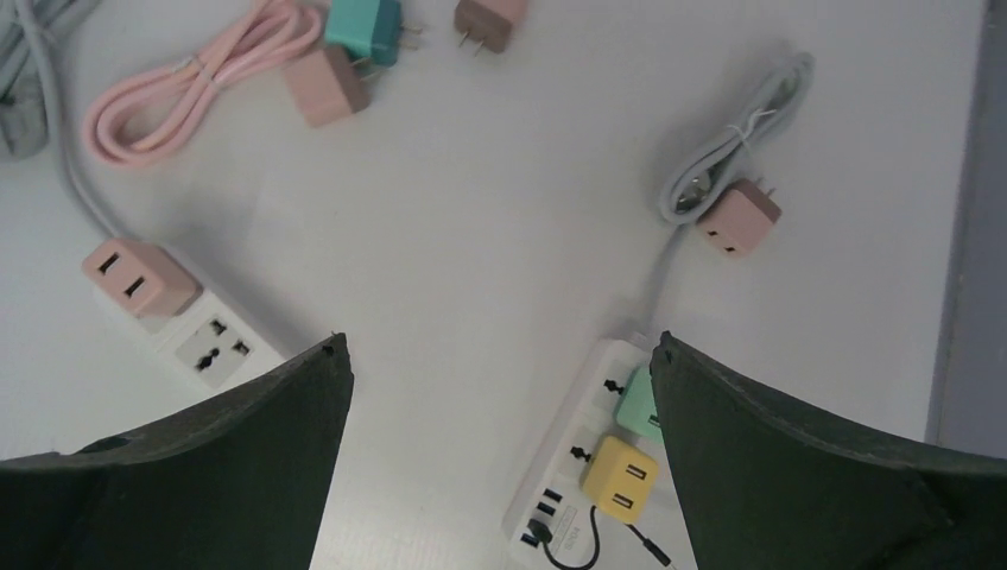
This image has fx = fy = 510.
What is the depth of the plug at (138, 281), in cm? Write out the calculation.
Actual size ~ 3.7 cm
Edges: (119, 304), (164, 252)
Apparent size = sqrt((164 - 119)**2 + (304 - 252)**2) = 69 px
Depth = focal length * actual size / apparent size = 510 * 3.7 / 69 = 27.3 cm
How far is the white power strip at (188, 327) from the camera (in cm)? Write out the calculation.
Actual size ~ 5.3 cm
Edges: (160, 359), (222, 291)
Apparent size = sqrt((222 - 160)**2 + (359 - 291)**2) = 92 px
Depth = focal length * actual size / apparent size = 510 * 5.3 / 92 = 29.4 cm
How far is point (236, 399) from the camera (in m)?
0.096
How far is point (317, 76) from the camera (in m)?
0.337
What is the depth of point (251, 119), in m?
0.354
